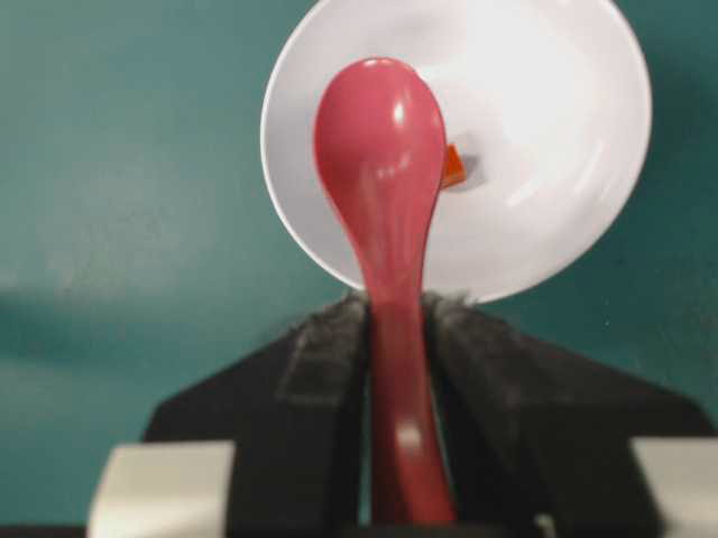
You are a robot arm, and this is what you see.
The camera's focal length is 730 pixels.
1. What distance is the point at (122,223) from the camera at in mm? Roughly is fine.
383 mm
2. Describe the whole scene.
Seen from above, a dark gripper holds a glossy red spoon over a white bowl on a dark green surface. A small orange object sits in the bowl, partly hidden by the spoon. The rest of the visible surface looks clear.
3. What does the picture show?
A gripper holds a red spoon above a white bowl with a small orange object in it, on a dark green surface.
4. Would the point at (548,270) be more than 300 mm from the camera in this shot? (Y/N)
N
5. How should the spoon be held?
Firmly by its handle, keeping it level.
6. What's the range from the camera to the bowl at pixel (561,135) in mm? Roughly is fine.
312 mm
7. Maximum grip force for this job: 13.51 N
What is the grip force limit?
13.51 N
